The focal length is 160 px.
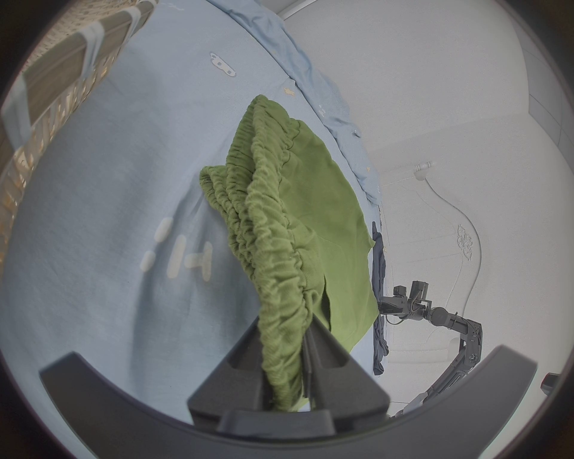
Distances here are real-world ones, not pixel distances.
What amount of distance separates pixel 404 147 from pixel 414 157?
0.720 ft

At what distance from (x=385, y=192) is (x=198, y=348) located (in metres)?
1.414

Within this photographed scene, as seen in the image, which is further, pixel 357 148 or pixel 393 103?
pixel 393 103

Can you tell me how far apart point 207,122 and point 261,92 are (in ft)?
0.478

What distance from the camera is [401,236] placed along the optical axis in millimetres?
908

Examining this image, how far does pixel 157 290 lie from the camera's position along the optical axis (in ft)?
0.226

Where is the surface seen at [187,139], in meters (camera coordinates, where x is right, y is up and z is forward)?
(-0.079, 0.072, 0.099)

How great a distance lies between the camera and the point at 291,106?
0.903 feet

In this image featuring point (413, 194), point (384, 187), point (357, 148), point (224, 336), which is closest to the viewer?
point (224, 336)

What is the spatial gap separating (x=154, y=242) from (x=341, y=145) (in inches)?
23.87

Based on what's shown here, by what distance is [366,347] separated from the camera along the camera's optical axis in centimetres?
36.7

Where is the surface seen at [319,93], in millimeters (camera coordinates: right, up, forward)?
(104, 428, 384)

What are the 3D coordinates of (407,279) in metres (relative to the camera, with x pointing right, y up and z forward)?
(0.743, -0.307, 0.774)

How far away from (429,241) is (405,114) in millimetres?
1230

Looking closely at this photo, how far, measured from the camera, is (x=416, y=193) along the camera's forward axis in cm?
94.4

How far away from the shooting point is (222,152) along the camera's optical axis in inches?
4.91

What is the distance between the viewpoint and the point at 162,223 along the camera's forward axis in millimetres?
79

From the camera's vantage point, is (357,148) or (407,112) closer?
(357,148)

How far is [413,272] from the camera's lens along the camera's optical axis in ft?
2.518

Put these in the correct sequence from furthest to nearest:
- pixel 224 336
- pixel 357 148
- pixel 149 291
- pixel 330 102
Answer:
pixel 357 148 > pixel 330 102 > pixel 224 336 > pixel 149 291

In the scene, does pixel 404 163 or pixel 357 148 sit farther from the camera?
pixel 404 163

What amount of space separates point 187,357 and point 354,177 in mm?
723

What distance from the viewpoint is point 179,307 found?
7.7cm
